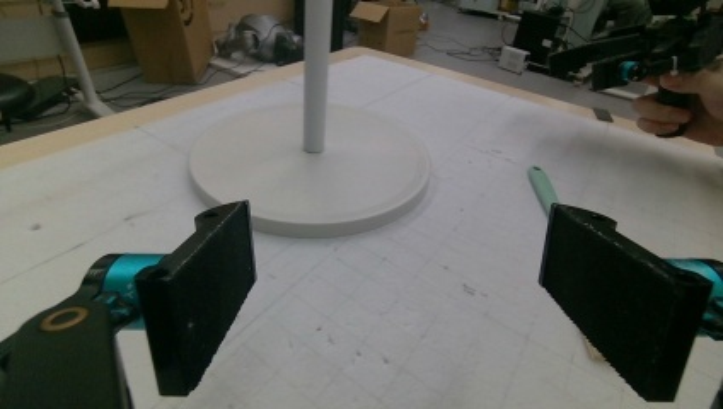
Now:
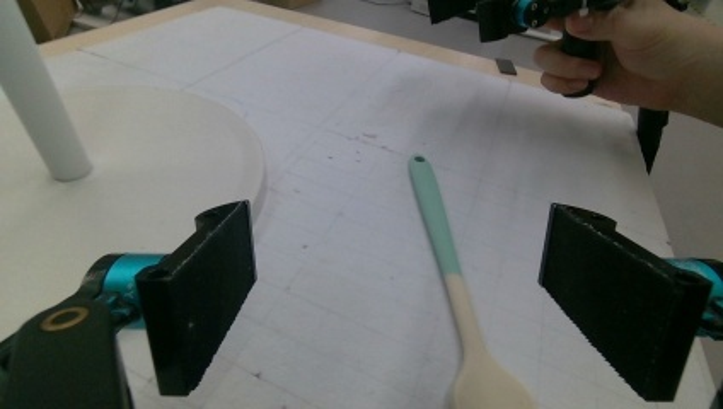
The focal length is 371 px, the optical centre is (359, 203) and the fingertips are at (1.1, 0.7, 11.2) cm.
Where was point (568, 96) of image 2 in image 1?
[661, 136]
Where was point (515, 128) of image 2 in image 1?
[614, 157]
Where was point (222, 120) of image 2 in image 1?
[396, 129]
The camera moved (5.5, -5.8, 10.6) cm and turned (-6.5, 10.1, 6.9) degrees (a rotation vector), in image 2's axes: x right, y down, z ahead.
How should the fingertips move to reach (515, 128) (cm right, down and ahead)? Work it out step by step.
Match in image 1: (614, 157)
Lens distortion: small
Without the rotation = (614, 157) rotated by (6.5, -10.1, -6.9) degrees = (523, 95)
Disparity in y = 95 - 128 = -33 px
Pixels from centre = 95 - 203 = -108 px
Depth = (focal length · move down - pixels from centre · move ahead) / disparity = (371 · (-5.8) - (-108) · 10.6) / (-33) = (-2151.8 - (-1144.8)) / (-33) = -1007 / (-33) = 30.5 cm
Right of the camera = (x - centre x) · depth / focal length = (515 - 359) · 30.5 / 371 = 12.8 cm
Down from the camera = (y - centre y) · depth / focal length = (128 - 203) · 30.5 / 371 = -6.2 cm
Offset = (right, down, depth) - fingertips = (12.8, -6.2, 30.5) - (1.1, 0.7, 11.2) = (11.7, -6.9, 19.3) cm
Between the fingers? no
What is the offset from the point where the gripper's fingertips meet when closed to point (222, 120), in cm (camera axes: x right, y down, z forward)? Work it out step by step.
Match in image 1: (396, 129)
Lens distortion: small
Without the rotation = (396, 129) rotated by (6.5, -10.1, -6.9) degrees = (319, 84)
Disparity in x = 319 - 222 = 97 px
Pixels from centre = 319 - 359 = -40 px
Depth = (focal length · move right - pixels from centre · move ahead) / disparity = (371 · 5.5 - (-40) · 10.6) / 97 = (2040.5 - (-424)) / 97 = 2464.5 / 97 = 25.4 cm
Right of the camera ≈ -9.5 cm
Down from the camera ≈ -5.8 cm
Offset = (right, down, depth) - fingertips = (-9.5, -5.8, 25.4) - (1.1, 0.7, 11.2) = (-10.6, -6.5, 14.2) cm
Between the fingers? no
